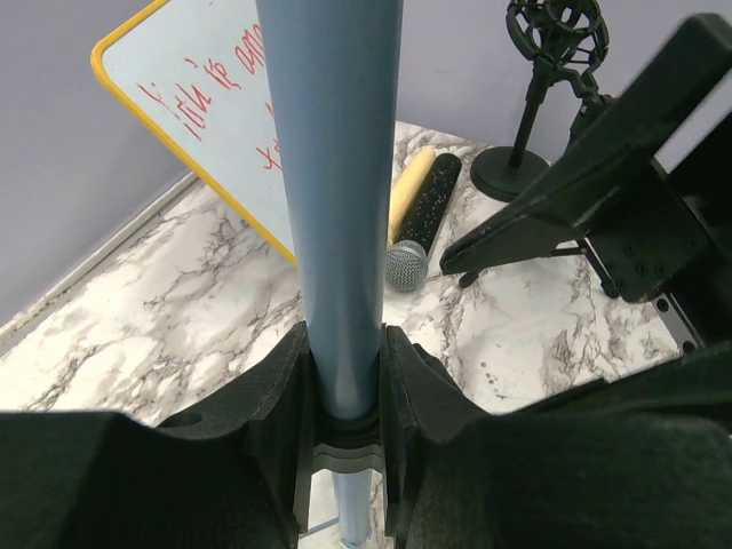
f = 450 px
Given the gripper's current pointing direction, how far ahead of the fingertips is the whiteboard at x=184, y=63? Around 32.0 centimetres.
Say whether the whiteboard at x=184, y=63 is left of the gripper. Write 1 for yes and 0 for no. 1
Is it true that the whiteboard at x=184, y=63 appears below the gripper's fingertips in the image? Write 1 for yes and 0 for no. 0.
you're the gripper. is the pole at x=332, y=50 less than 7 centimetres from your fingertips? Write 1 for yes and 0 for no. 0
